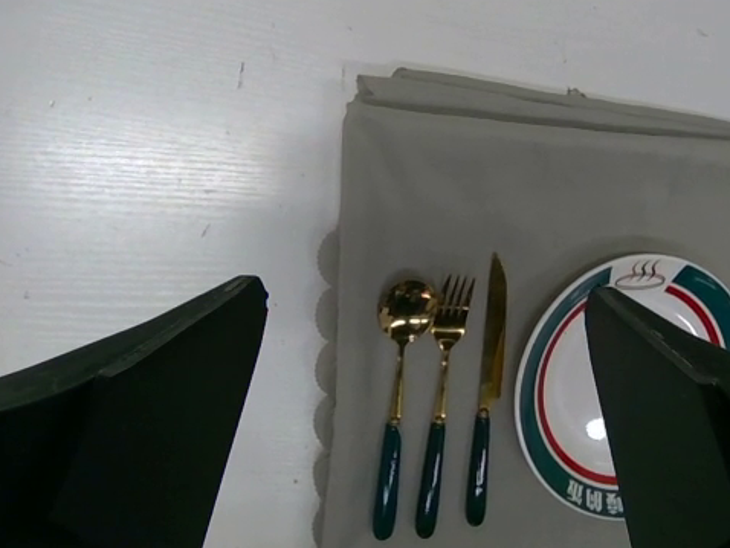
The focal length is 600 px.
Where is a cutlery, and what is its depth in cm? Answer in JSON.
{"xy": [457, 290], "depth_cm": 41.1}
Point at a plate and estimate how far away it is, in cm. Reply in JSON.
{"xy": [556, 400], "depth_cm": 43.7}
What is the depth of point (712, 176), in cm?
44.5
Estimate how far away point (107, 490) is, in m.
0.08
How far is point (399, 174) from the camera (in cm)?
38.7
